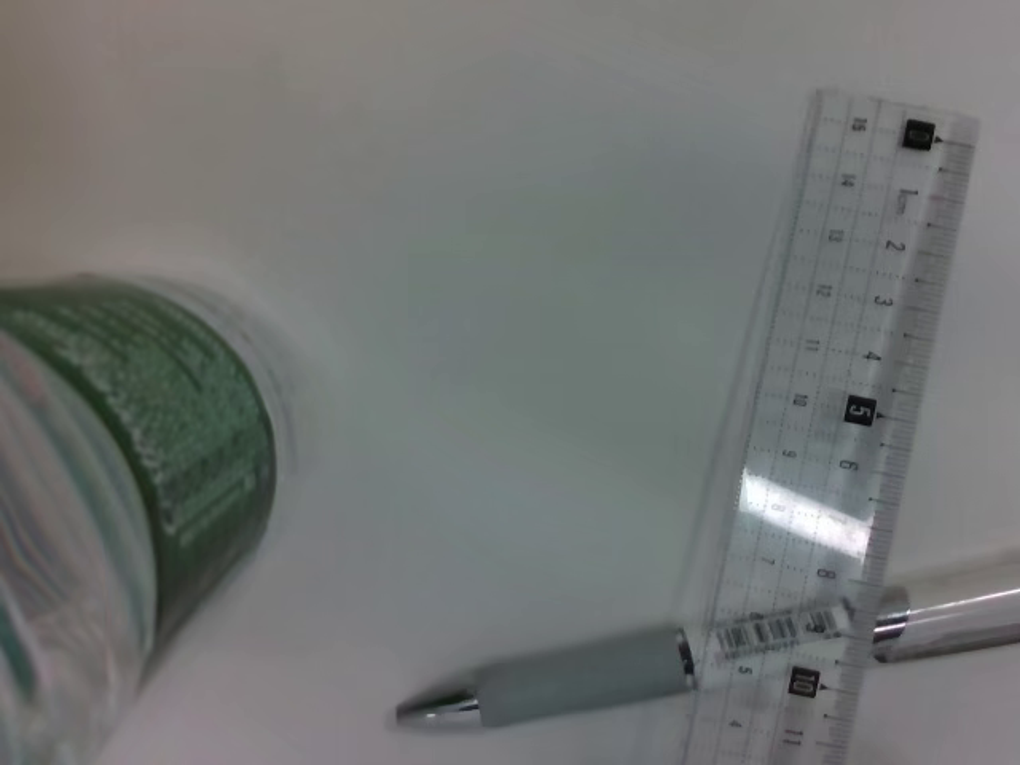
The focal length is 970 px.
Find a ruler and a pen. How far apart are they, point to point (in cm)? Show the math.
Ruler: at (847, 429), depth ≈ 17.9 cm
Pen: at (623, 670), depth ≈ 18.1 cm
Offset in the image plane ≈ 6.1 cm
Depth offset = 18.1 − 17.9 = 0.2 cm
Distance = √(offset in the image plane² + depth offset²) = √(6.1² + 0.2²) = 6.1 cm
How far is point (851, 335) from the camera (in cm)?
17.7
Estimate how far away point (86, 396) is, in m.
0.10
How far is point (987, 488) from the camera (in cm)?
18.0
